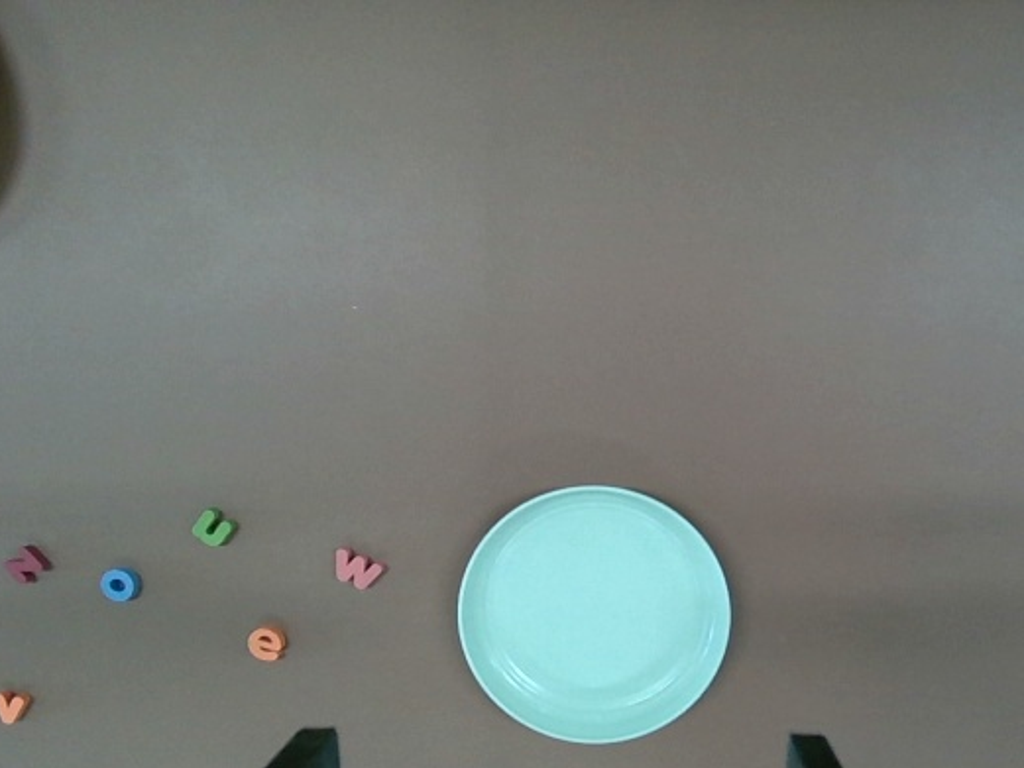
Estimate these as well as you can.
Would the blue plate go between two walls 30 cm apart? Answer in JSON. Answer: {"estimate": true}
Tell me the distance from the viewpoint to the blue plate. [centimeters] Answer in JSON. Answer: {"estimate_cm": 57.2}
